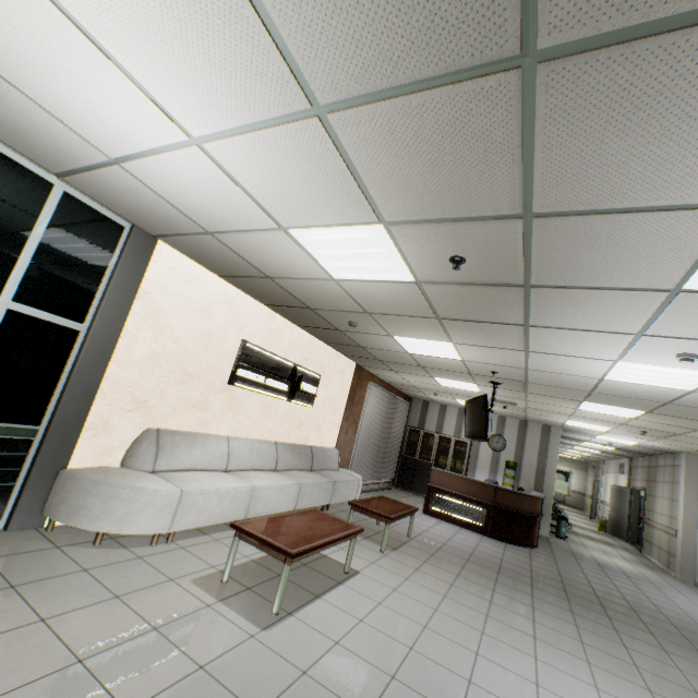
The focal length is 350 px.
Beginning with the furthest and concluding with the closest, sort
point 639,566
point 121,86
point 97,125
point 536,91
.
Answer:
point 639,566 > point 97,125 > point 121,86 > point 536,91

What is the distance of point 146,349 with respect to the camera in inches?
168

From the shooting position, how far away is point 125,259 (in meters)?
3.90

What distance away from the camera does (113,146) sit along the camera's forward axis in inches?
103

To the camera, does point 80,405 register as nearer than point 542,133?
No

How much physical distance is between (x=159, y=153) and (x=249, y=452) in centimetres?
441

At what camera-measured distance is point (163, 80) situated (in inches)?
75.5

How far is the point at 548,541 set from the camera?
382 inches

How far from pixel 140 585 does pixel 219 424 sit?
8.41 ft

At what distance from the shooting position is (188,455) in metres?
4.62

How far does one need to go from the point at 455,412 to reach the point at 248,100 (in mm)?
12189

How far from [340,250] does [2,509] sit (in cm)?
405

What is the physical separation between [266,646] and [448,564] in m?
3.90

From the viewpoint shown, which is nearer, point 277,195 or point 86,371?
point 277,195

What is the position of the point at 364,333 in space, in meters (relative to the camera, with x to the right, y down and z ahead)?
(0.27, -0.27, 6.02)

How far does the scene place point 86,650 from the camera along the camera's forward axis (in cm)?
219

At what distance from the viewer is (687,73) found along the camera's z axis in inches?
51.1

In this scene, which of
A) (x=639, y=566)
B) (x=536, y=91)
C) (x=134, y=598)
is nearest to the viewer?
(x=536, y=91)

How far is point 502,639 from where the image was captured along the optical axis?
365cm

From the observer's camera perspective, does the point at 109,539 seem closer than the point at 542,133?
No

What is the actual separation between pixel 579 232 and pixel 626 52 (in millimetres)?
1143

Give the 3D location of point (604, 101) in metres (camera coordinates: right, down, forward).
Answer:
(1.07, -1.04, 1.46)

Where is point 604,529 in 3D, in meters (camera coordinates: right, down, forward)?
(10.93, 7.72, 14.92)
